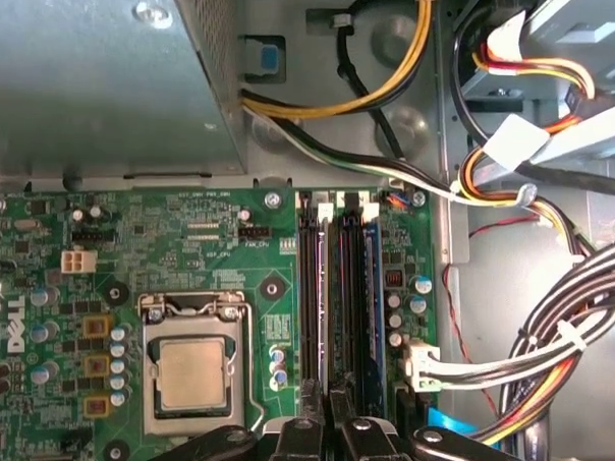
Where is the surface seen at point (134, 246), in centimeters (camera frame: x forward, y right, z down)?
(19.2, -8.3, 0.8)

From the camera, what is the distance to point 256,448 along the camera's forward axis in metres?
0.094

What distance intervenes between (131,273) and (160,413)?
67mm

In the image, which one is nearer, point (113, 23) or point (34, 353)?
point (113, 23)

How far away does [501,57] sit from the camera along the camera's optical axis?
6.12 inches

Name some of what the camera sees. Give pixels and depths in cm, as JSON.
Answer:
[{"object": "CPU socket", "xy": [194, 368], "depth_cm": 18.4}, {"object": "green motherboard", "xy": [129, 234], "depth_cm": 19.3}]

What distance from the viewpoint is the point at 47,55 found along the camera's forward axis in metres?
0.084

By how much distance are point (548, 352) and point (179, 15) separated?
15.9 centimetres

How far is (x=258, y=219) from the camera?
19.8cm

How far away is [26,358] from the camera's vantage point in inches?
7.28

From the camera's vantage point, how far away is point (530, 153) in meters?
0.134

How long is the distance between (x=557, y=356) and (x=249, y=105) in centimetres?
16.2

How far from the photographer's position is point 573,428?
8.81 inches

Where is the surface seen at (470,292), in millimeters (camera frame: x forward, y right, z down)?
(218, 88, 34)

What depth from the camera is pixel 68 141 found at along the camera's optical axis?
5.69 inches

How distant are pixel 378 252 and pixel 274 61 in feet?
0.384

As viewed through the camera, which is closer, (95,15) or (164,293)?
(95,15)

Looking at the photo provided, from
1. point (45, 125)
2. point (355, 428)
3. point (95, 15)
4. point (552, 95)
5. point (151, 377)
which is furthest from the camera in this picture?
point (552, 95)
